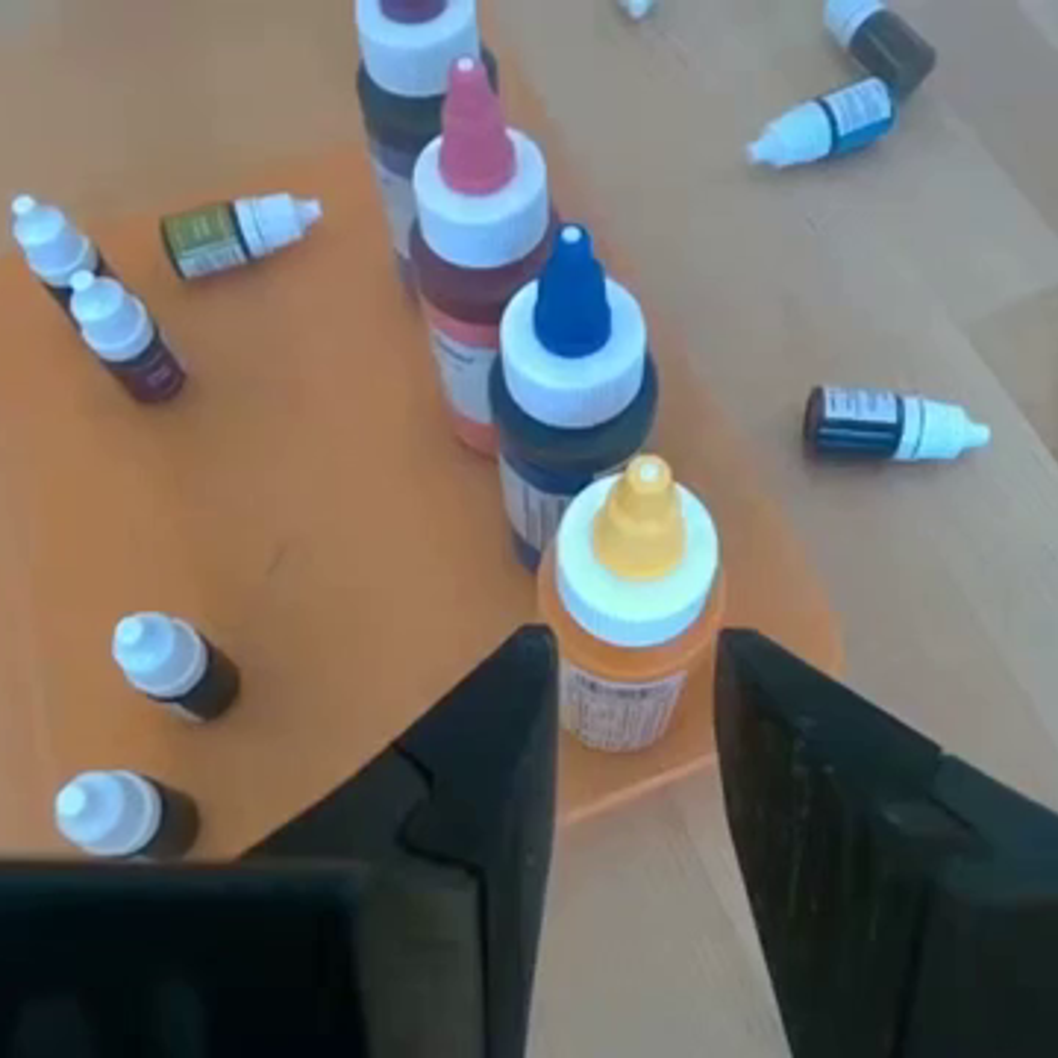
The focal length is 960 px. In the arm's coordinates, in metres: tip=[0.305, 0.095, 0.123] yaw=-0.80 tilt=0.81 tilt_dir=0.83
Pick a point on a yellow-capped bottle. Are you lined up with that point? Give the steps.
Yellow-capped bottle: pixel (633, 603)
Where the gripper would land if lowered straight down: (628, 849)
Error right in the image ≈ 0.000 m
Error up in the image ≈ 0.026 m
Image right, in the arm's axes = (cos(yaw), sin(yaw)) = (cos(-0.80), sin(-0.80)) = (0.697, -0.717)
Image up, in the arm's axes = (-sin(yaw), cos(yaw)) = (0.717, 0.697)
Move = error right × image right + error up × image up = 0.000 × (0.697, -0.717) + 0.026 × (0.717, 0.697) = (0.019, 0.018) m
Goal = tip + move = (0.305, 0.095) + (0.019, 0.018) = (0.324, 0.113) m
Distance to move = √(0.019² + 0.018²) = 0.026 m
Lined up (within 0.02 m)? 0.026 ≥ 0.02, so no
